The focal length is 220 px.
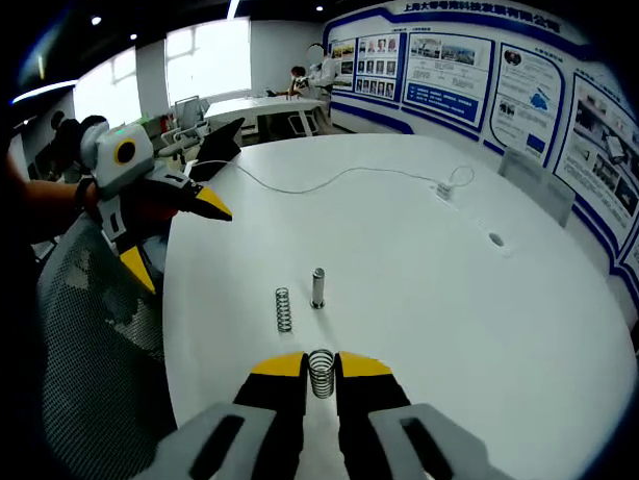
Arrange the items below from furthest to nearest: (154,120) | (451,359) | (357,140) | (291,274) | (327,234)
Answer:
(154,120), (357,140), (327,234), (291,274), (451,359)

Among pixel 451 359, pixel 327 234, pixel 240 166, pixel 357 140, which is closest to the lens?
pixel 451 359

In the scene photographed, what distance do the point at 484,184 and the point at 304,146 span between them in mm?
634

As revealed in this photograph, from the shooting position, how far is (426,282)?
0.274 m

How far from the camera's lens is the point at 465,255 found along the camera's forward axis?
1.040 ft

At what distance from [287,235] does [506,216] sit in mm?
578

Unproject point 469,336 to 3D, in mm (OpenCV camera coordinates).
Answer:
(189, 119, 208)

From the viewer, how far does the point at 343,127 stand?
392.9cm

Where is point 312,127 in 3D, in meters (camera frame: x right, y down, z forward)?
(-0.081, -1.289, 2.284)

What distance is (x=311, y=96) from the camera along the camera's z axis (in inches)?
87.26

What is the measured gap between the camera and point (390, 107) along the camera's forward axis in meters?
2.615

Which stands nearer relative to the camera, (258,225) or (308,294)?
(308,294)

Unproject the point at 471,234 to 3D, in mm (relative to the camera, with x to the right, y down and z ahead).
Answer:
(304, -14, 363)

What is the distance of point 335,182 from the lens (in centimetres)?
47.8

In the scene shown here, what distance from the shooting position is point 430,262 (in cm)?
30.3

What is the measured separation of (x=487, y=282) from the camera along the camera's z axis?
0.894ft

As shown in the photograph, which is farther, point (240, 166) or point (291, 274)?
point (240, 166)

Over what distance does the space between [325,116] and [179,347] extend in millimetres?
2676

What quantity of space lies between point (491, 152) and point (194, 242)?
243.7cm

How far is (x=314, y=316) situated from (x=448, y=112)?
262.6cm

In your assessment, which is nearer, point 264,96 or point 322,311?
point 322,311

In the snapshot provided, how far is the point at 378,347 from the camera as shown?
0.208 metres

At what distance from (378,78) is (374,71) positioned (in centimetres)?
16.5
